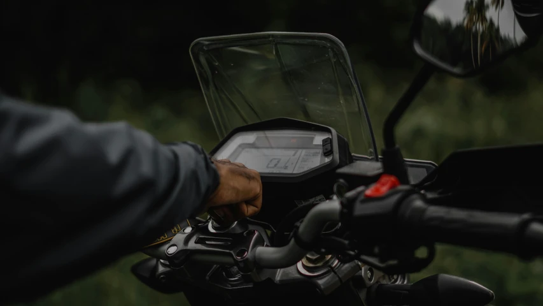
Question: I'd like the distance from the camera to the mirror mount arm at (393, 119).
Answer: approximately 96 cm

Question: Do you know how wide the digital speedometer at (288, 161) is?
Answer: approximately 18 cm

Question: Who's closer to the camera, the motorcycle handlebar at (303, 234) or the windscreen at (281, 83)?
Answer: the motorcycle handlebar

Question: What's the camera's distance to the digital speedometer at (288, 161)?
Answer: approximately 120 cm

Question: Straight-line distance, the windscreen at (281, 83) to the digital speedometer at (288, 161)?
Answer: approximately 12 cm

